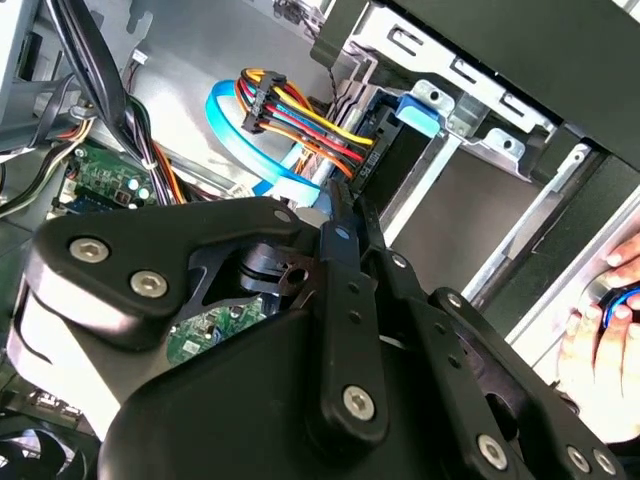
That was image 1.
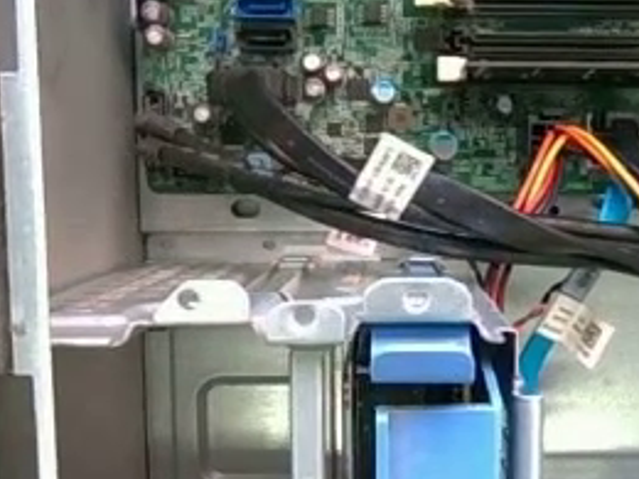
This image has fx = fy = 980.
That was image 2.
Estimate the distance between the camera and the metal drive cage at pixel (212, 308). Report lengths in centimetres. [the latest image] Somewhere near 15.5cm.
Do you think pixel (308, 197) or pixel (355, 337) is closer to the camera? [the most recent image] Pixel (355, 337) is nearer the lens.
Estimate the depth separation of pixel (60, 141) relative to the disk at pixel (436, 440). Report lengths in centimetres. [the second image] It's 7.5cm deeper.
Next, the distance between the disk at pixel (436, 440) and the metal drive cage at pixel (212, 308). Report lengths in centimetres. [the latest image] Approximately 4.2cm.
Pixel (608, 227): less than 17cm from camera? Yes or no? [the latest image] No.
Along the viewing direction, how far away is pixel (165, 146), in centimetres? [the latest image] The depth is 26.2cm.
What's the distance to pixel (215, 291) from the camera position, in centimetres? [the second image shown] I'd estimate 15.5cm.
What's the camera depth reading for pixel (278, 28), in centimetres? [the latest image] Depth: 28.5cm.
